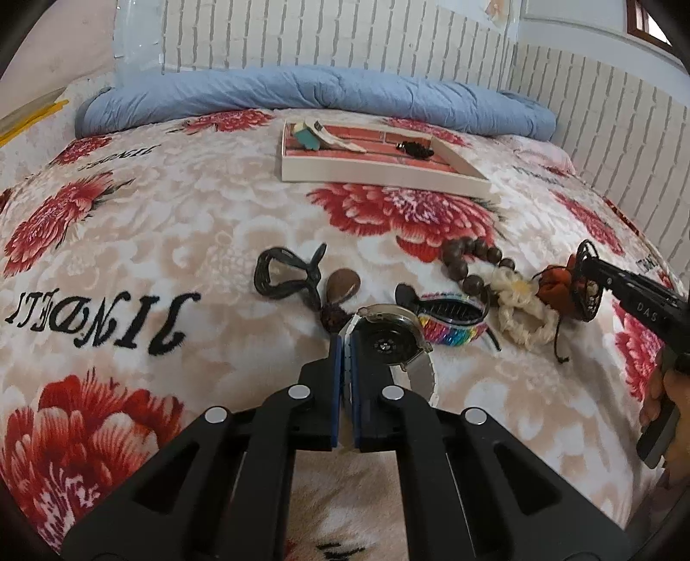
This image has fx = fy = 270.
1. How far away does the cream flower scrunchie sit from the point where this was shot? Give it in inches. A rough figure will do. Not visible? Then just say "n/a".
7 in
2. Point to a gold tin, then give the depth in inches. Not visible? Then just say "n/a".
n/a
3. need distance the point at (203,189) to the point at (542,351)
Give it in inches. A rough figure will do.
16 in
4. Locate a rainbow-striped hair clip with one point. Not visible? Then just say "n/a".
(449,322)
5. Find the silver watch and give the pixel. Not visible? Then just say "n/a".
(390,339)
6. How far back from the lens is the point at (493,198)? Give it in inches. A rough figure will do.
16 in
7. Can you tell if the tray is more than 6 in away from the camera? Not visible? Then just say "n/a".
yes
